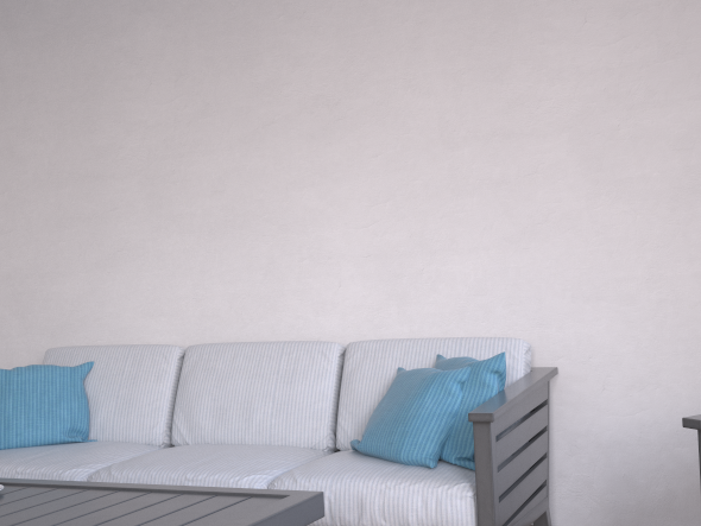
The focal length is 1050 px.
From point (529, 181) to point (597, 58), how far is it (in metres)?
0.47

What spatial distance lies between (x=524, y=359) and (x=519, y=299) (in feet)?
0.92

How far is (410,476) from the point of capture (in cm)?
304

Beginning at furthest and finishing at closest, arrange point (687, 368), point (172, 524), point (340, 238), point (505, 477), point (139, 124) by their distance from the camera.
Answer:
point (139, 124) → point (340, 238) → point (687, 368) → point (505, 477) → point (172, 524)

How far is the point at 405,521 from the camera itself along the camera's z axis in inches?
117

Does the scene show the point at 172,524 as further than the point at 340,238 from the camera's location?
No

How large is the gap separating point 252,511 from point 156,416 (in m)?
1.70

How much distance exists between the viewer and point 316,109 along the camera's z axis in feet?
13.1

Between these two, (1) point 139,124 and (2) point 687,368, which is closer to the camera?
(2) point 687,368

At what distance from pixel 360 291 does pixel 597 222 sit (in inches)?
35.6

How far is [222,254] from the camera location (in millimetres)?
4164

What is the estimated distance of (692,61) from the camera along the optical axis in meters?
3.46

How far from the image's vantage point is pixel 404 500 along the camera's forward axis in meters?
2.98

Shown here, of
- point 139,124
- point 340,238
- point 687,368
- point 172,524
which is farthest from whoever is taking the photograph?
point 139,124

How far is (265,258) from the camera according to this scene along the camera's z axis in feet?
13.4

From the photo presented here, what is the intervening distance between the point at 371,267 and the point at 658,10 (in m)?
1.34

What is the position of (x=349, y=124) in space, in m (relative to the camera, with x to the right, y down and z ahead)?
(0.00, -0.52, 3.95)

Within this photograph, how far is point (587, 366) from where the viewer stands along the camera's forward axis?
141 inches

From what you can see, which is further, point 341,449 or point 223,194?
point 223,194

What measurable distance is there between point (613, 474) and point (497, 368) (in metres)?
0.70

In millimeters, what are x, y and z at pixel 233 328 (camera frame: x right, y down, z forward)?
(-461, 257, 4147)

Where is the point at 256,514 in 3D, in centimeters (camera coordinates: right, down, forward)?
(-20, 54, 226)

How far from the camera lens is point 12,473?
3564mm
